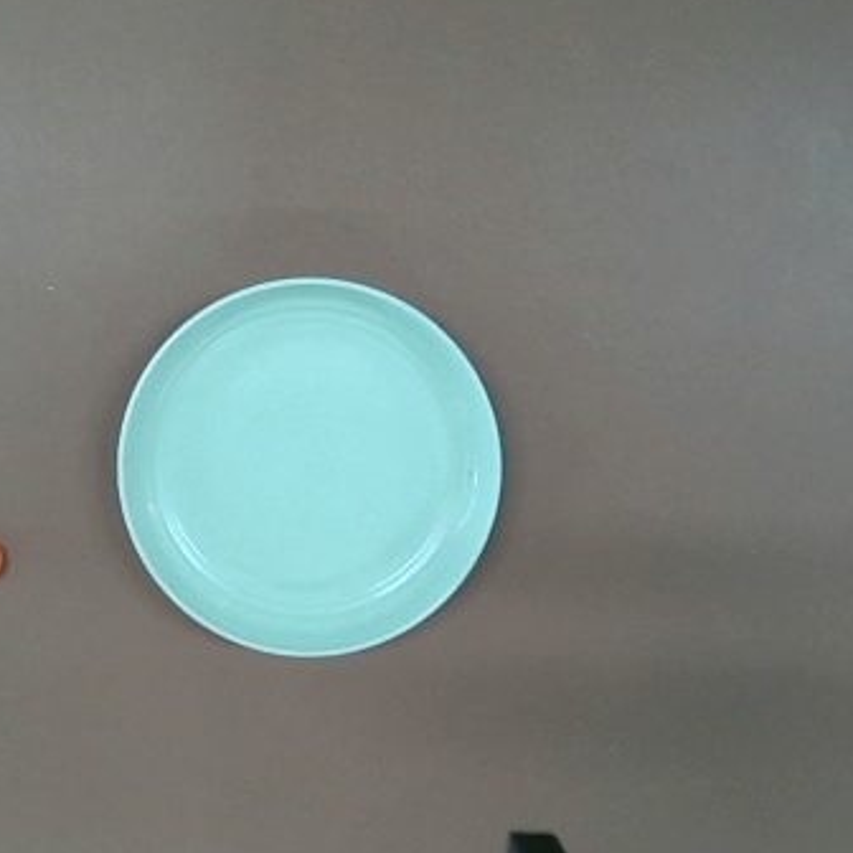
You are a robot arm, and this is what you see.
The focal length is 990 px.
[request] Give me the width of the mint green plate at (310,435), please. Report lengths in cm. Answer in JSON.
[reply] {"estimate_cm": 19.9}
